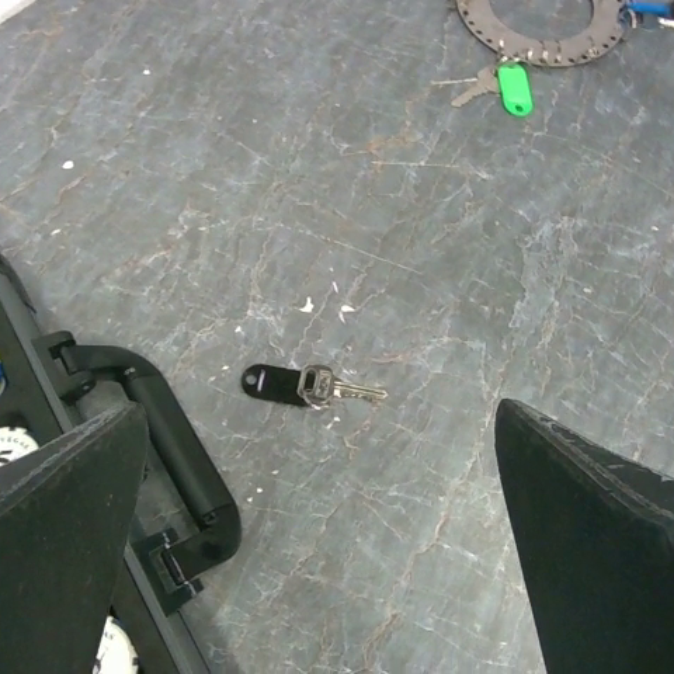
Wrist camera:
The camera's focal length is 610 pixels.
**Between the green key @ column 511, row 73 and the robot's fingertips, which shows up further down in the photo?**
The robot's fingertips are further down in the photo.

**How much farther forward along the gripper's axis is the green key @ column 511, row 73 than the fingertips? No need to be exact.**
Roughly 37 centimeters ahead of the tips.

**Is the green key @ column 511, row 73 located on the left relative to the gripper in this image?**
no

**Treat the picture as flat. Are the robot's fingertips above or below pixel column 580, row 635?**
The robot's fingertips appear above pixel column 580, row 635 in the picture.

